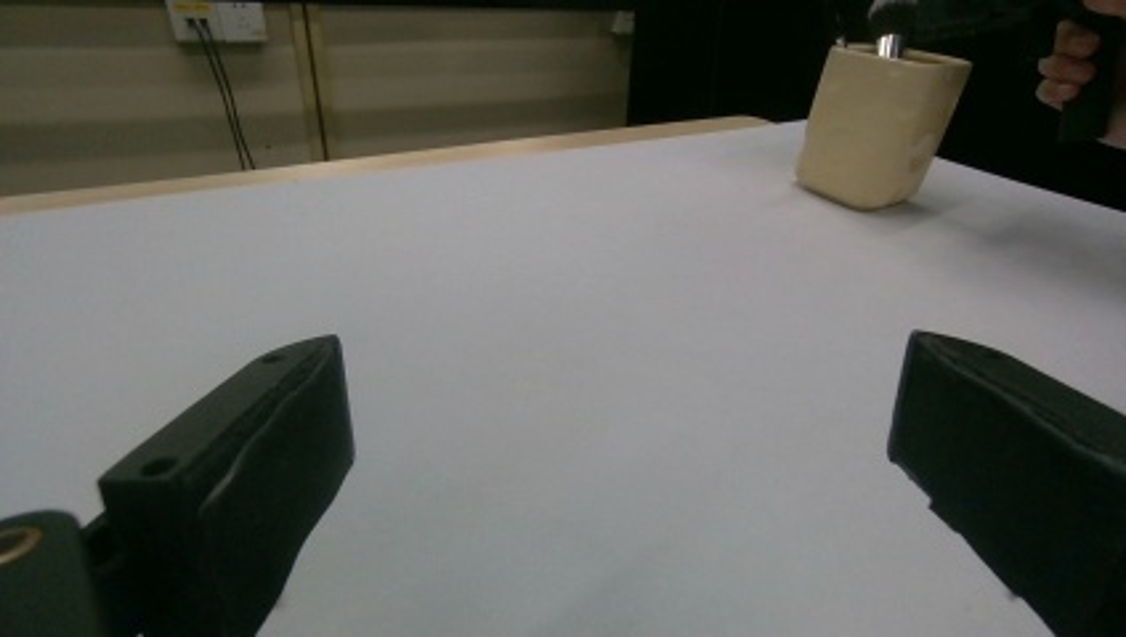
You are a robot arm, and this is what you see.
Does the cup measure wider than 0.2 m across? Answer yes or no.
no
